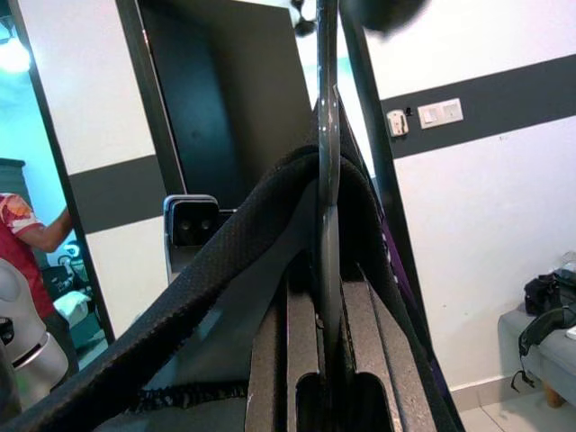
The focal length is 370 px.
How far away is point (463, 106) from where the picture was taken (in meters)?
1.19

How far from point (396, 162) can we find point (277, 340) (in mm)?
1202

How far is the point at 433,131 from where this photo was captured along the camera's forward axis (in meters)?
1.20

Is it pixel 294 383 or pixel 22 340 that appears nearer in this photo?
pixel 294 383

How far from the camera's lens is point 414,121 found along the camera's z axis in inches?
47.19

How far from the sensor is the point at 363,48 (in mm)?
1187

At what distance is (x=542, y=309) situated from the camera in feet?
3.50

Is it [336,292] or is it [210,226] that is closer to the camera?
[336,292]

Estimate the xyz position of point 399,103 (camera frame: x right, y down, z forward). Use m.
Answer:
(0.371, -0.363, 1.199)

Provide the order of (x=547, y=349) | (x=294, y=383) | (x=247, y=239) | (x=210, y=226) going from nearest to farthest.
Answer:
(x=294, y=383)
(x=247, y=239)
(x=210, y=226)
(x=547, y=349)

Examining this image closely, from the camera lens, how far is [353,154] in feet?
0.33

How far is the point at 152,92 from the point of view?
1.20 meters

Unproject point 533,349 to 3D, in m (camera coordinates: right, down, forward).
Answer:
(0.704, 0.391, 1.029)

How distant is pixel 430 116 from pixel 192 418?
4.128 feet

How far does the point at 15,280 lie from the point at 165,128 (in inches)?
38.41

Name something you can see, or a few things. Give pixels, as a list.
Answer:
- red shirt [32, 276]

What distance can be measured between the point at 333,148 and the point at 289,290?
0.04 m

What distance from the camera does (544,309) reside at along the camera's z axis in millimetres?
1064
